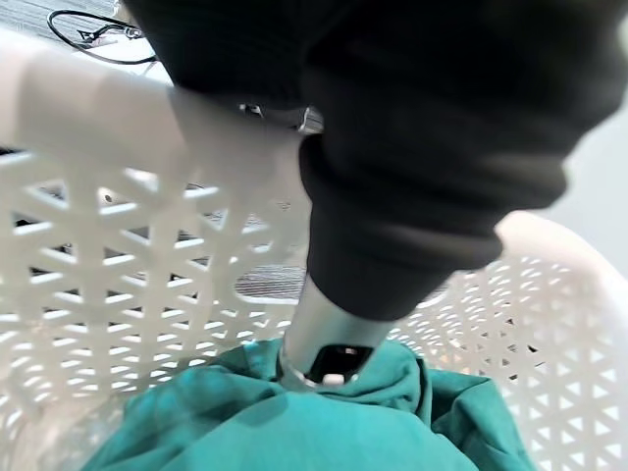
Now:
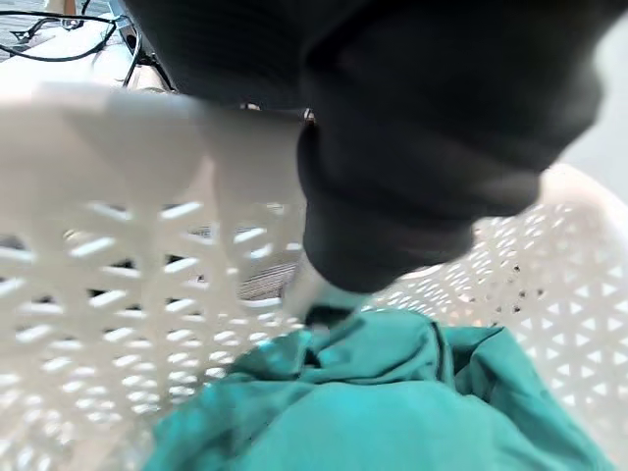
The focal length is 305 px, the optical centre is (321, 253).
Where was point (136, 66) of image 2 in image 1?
hidden
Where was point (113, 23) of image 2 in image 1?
hidden
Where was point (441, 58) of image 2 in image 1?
on the gripper
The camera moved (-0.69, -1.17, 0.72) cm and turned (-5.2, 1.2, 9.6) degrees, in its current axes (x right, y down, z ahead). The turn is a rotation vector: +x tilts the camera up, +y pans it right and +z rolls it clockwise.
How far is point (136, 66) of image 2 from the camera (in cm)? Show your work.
Match in image 1: hidden, so can't triangulate
Depth by eye ≈ 36.5 cm
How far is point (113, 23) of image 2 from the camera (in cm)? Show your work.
Match in image 1: hidden, so can't triangulate
Depth by eye ≈ 38.1 cm
